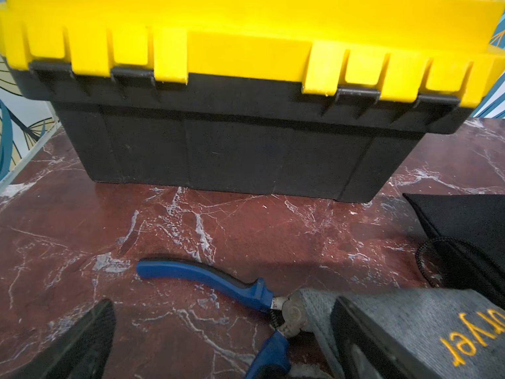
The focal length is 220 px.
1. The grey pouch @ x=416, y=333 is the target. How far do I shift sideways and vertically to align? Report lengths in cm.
Move the gripper 9.2cm to the right and 1.9cm down.
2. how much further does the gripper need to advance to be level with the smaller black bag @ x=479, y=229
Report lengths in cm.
8.9cm or so.
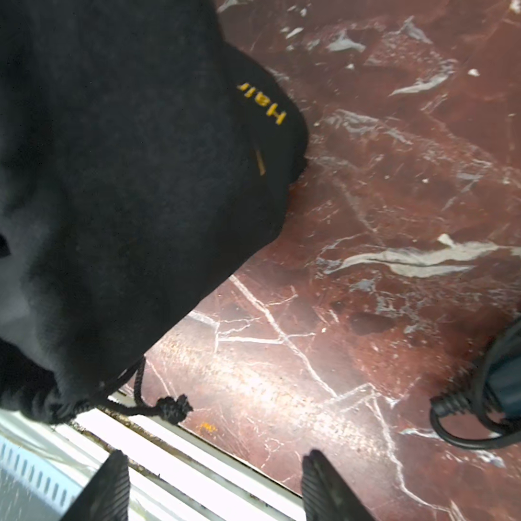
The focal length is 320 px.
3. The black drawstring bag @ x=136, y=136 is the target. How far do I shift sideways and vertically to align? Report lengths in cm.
Move the gripper 2.4cm to the left and 8.1cm up.
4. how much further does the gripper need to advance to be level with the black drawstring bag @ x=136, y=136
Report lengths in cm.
4.3cm or so.
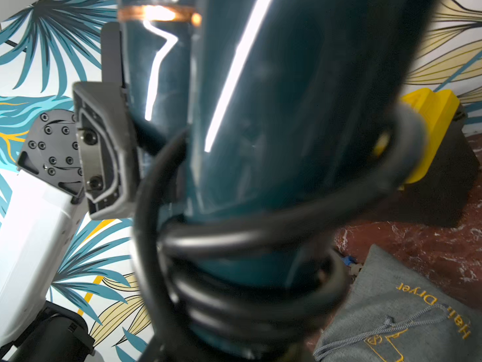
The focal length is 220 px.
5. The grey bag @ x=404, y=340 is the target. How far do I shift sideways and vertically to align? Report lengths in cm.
Move the gripper 21.9cm to the right and 18.4cm down.
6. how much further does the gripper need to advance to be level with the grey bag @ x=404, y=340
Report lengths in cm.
10.6cm or so.
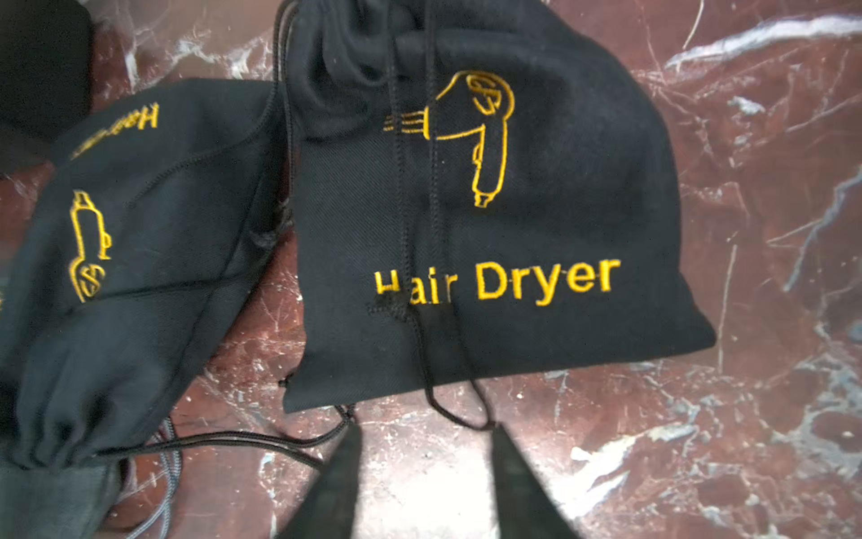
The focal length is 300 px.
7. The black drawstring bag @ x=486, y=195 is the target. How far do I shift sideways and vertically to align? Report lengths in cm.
Move the gripper 2.6cm to the right and 5.5cm up.
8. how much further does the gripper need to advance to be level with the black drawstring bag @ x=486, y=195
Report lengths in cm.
6.7cm or so.
